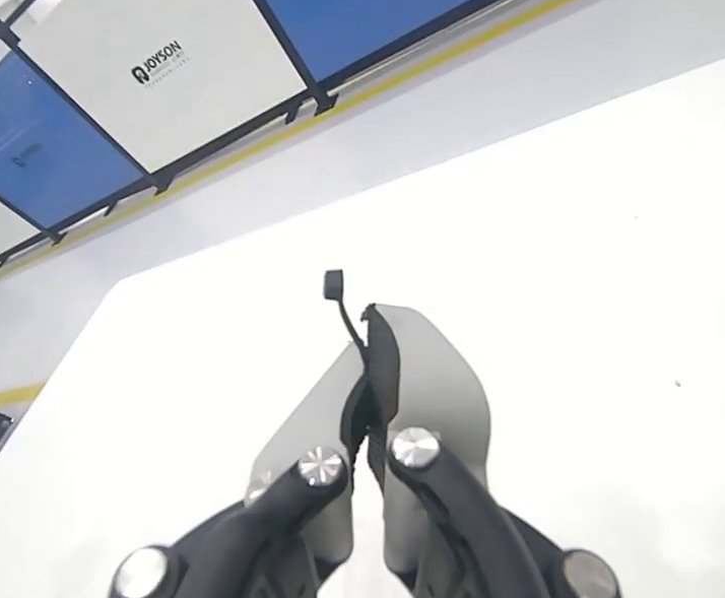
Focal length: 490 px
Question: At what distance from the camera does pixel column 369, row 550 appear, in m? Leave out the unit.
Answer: 0.270

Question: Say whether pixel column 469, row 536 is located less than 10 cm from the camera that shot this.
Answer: Yes.

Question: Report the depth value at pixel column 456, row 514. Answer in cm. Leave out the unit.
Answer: 7.0

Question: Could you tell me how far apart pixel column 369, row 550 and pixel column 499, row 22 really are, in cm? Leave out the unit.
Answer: 223.5

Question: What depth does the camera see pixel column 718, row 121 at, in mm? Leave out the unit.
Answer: 338

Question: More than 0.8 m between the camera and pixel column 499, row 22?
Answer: Yes.

